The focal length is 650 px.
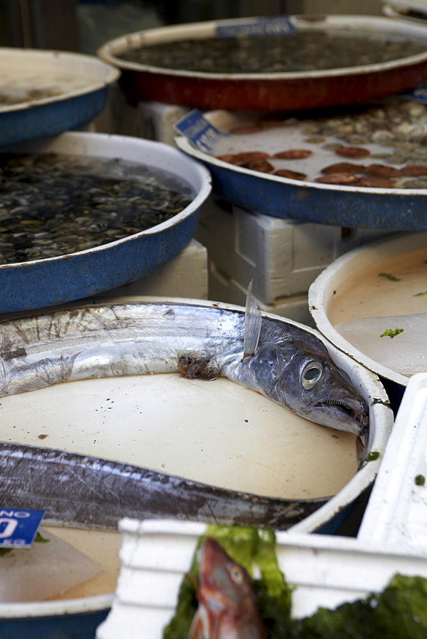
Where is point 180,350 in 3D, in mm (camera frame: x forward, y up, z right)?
(1873, -89, -95)

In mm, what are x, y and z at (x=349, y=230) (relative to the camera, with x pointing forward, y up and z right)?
(2463, 335, 514)

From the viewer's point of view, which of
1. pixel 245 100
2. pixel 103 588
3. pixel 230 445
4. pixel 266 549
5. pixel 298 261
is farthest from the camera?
pixel 245 100

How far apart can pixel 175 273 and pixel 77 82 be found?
5.72ft

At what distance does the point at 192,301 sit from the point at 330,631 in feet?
3.86

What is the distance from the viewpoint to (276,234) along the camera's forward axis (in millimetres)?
2365

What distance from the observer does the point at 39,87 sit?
334 cm

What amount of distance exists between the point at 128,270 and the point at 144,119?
5.53 feet

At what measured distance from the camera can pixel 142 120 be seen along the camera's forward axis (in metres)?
3.40

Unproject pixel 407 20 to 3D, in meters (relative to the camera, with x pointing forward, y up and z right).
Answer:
(3.98, 1.83, 1.19)

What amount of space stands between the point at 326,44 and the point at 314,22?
1.48ft

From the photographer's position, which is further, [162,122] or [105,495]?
[162,122]

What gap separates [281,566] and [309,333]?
2.85 feet

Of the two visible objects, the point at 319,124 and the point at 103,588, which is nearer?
the point at 103,588

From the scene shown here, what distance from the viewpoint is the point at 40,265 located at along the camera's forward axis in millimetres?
1753

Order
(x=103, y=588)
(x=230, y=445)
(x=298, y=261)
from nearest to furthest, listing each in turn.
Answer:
(x=103, y=588) < (x=230, y=445) < (x=298, y=261)

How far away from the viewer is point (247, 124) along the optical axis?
3256mm

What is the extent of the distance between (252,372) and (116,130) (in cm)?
243

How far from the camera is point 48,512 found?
138cm

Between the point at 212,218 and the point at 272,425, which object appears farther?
the point at 212,218

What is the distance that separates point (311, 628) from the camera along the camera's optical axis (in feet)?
3.07

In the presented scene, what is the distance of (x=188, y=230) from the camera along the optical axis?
2.10 metres

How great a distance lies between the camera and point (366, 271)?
228 cm
